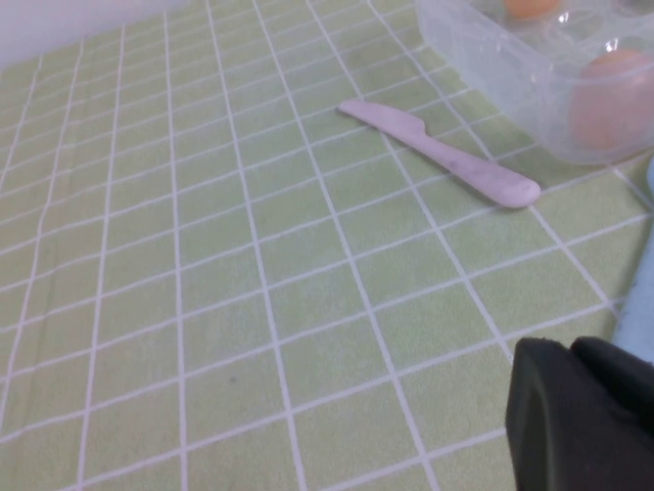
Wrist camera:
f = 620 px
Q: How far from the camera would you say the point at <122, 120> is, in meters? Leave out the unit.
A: 0.544
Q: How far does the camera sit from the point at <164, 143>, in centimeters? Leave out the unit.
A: 49.0
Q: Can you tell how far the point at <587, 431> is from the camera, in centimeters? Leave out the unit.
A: 7.8
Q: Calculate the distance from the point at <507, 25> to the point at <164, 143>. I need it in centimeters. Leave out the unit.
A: 27.4
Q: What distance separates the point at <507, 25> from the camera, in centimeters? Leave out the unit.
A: 45.7
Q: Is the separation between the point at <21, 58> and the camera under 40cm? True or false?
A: False.
